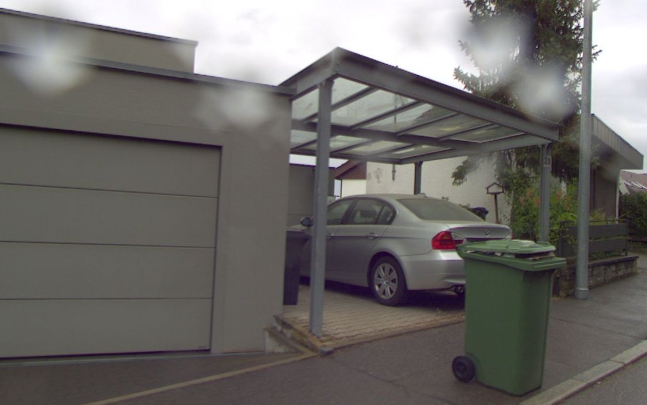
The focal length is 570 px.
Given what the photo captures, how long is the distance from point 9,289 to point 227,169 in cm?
237

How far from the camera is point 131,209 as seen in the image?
5.84 m

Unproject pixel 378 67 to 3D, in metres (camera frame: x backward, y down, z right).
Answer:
(-5.80, -1.31, 0.55)

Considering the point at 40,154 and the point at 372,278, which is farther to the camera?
the point at 372,278

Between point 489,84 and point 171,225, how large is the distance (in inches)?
304

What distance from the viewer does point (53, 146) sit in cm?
555

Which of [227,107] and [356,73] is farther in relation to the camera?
[227,107]

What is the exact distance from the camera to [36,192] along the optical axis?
5488mm

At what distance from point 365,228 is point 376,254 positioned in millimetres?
353

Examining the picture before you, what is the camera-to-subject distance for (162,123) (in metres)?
5.92

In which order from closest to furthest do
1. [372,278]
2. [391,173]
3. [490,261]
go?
[490,261] < [372,278] < [391,173]

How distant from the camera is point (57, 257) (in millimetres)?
5554

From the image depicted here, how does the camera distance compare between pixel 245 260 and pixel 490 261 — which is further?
pixel 245 260

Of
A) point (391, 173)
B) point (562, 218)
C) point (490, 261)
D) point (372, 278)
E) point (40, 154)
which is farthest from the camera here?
point (391, 173)

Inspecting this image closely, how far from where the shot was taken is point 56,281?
5.55 m

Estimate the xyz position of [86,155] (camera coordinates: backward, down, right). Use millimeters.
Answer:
(-5669, -445, -2367)

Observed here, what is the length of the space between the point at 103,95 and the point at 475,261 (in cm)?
388

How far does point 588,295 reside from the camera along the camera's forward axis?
832 centimetres

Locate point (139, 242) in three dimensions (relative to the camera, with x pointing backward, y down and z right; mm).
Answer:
(-5879, 398, -1896)

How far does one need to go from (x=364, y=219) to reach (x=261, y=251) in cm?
203

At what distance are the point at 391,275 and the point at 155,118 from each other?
135 inches

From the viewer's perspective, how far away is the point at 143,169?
5.90 metres

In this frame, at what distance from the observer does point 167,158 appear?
603 cm
